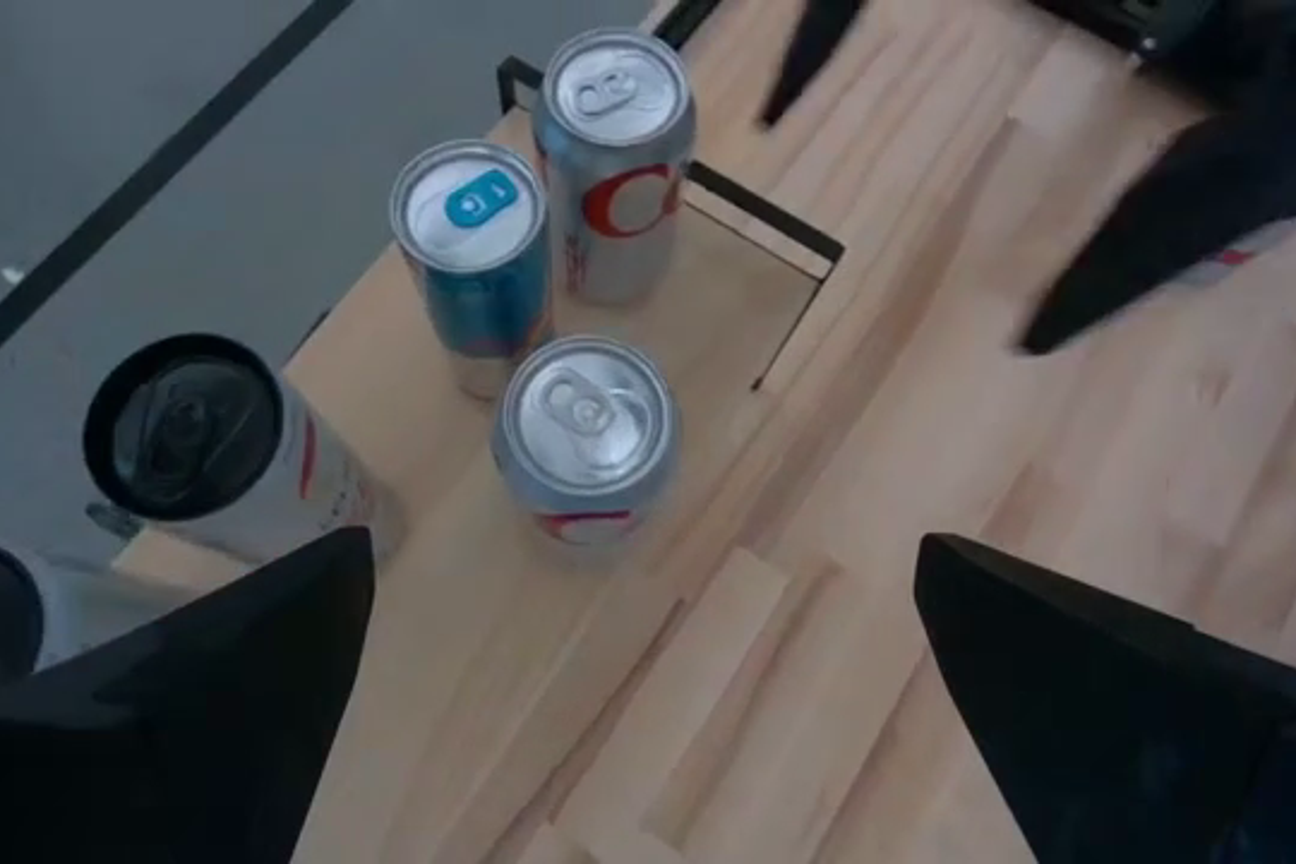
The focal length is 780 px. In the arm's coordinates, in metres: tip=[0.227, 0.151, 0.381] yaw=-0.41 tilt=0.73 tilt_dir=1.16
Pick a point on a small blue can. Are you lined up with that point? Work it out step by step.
Small blue can: pixel (471, 229)
Where the gripper would land, going straight down: (617, 710)
Error right in the image ≈ -0.052 m
Error up in the image ≈ 0.137 m
Image right, in the arm's axes = (cos(yaw), sin(yaw)) = (cos(-0.41), sin(-0.41)) = (0.917, -0.399)
Image up, in the arm's axes = (-sin(yaw), cos(yaw)) = (0.399, 0.917)
Move = error right · image right + error up · image up = -0.052 · (0.917, -0.399) + 0.137 · (0.399, 0.917) = (0.007, 0.146) m
Target = tip + move = (0.227, 0.151) + (0.007, 0.146) = (0.234, 0.297) m
Distance to move = √(0.007² + 0.146²) = 0.146 m
Lined up (within 0.02 m)? 0.146 ≥ 0.02, so no
